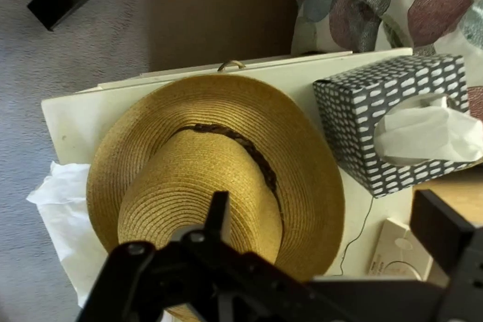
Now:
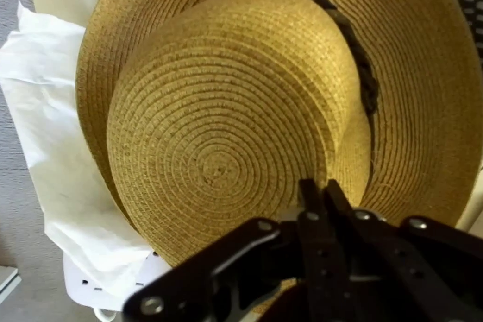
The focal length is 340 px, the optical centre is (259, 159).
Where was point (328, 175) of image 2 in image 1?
[251, 239]
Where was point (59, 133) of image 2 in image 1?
[80, 233]
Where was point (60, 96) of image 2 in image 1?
[78, 208]
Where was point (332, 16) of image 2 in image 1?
[239, 143]
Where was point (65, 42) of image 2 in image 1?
[80, 174]
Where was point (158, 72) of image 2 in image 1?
[147, 203]
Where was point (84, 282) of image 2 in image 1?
out of view
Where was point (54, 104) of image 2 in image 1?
[74, 215]
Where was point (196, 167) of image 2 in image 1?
hidden
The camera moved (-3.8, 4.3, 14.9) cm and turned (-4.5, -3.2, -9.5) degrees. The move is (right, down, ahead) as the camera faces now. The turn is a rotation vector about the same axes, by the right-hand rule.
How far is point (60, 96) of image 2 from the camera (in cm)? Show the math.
Same point in image 1: (78, 208)
Lens distortion: small
Corrected for the turn = (78, 208) rotated by (4.5, 3.2, 9.5) degrees = (99, 152)
Parallax in y = 152 - 96 = 56 px
Pixels from centre = 152 - 159 = -7 px
Depth = (focal length * move down - pixels from centre * move ahead) / parallax = (340 * 4.3 - (-7) * 14.9) / 56 = (1462 - (-104.3)) / 56 = 1566.3 / 56 = 28.0 cm
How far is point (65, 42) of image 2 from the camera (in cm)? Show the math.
Same point in image 1: (80, 174)
Lens distortion: small
Corrected for the turn = (80, 174) rotated by (4.5, 3.2, 9.5) degrees = (105, 120)
Parallax in y = 120 - 42 = 78 px
Pixels from centre = 120 - 159 = -39 px
Depth = (focal length * move down - pixels from centre * move ahead) / parallax = (340 * 4.3 - (-39) * 14.9) / 78 = (1462 - (-581.1)) / 78 = 2043.1 / 78 = 26.2 cm
